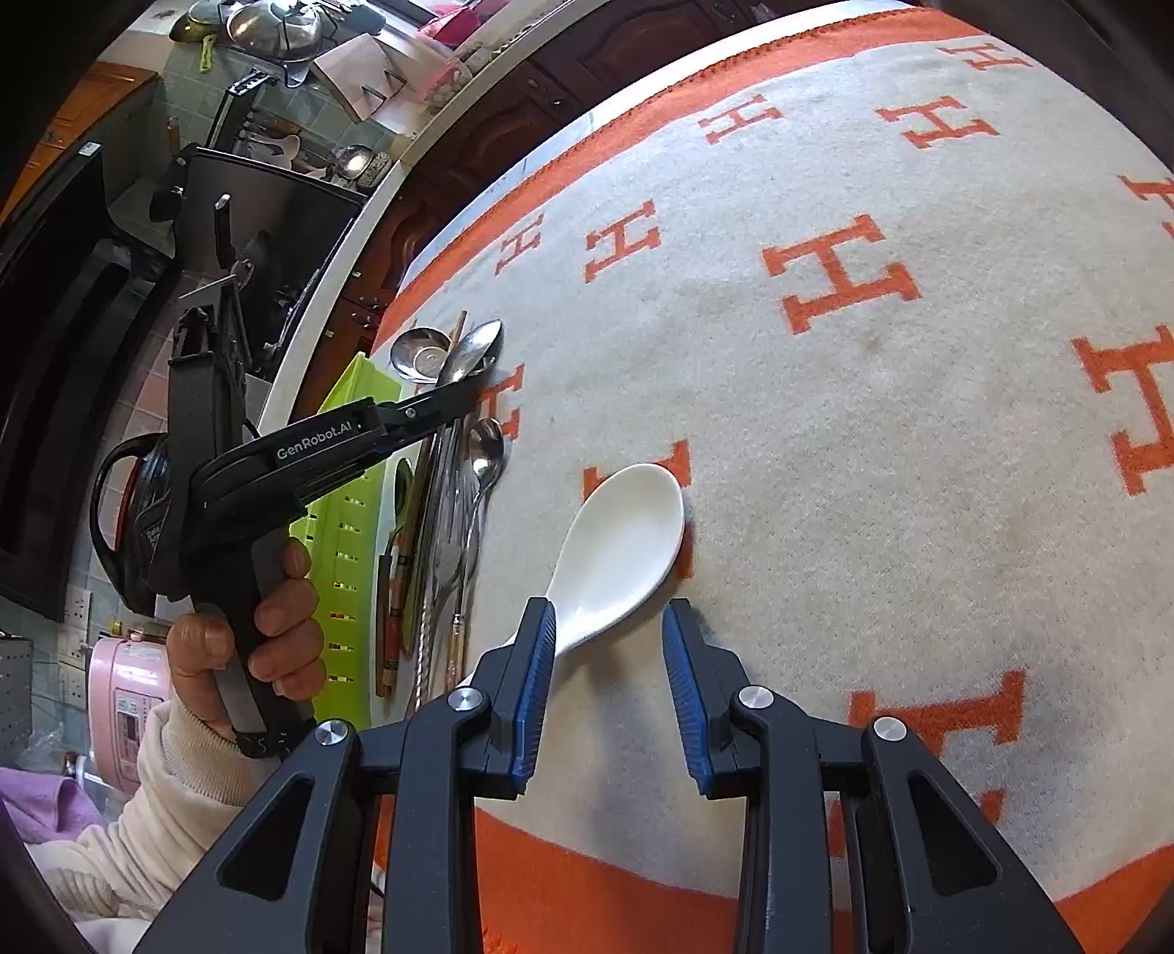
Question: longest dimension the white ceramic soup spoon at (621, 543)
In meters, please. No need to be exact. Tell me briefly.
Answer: At full length, the white ceramic soup spoon at (621, 543) measures close to 0.07 meters.

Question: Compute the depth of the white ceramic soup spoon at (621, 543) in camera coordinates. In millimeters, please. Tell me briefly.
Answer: Measured from the camera, the white ceramic soup spoon at (621, 543) is 144 millimeters away.

